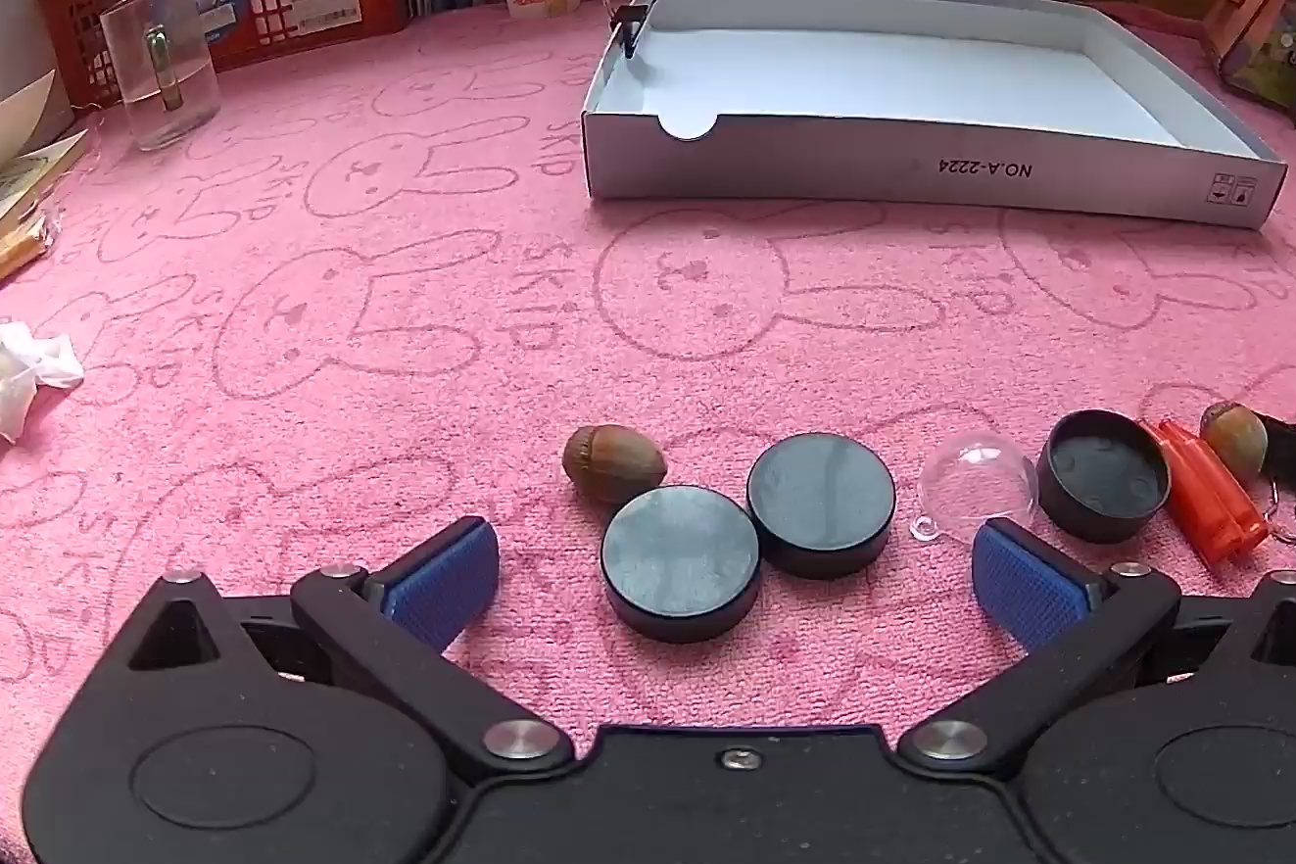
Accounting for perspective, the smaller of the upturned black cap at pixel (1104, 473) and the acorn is the acorn.
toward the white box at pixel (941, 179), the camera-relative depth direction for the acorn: farther
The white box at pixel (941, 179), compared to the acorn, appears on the right side in the image.
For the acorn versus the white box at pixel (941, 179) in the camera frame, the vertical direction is down.
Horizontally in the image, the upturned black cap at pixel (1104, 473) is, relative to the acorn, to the right.
